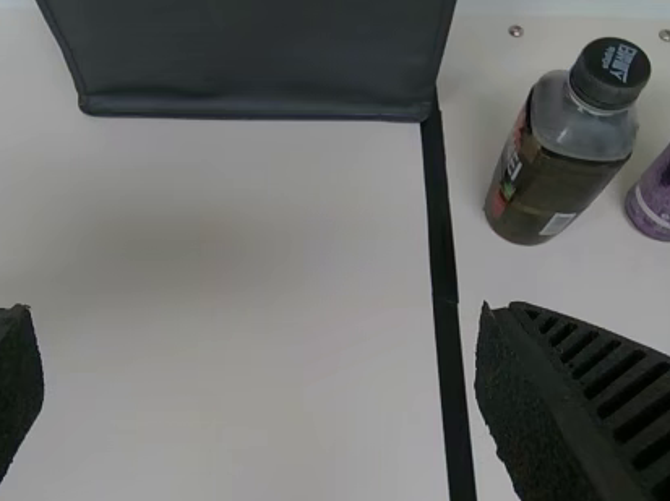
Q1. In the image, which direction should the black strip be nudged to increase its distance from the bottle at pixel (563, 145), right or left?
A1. Left

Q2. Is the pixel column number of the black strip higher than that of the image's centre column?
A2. Yes

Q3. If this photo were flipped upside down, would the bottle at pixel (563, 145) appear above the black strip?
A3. No

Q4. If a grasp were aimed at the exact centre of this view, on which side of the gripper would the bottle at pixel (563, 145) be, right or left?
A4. Right

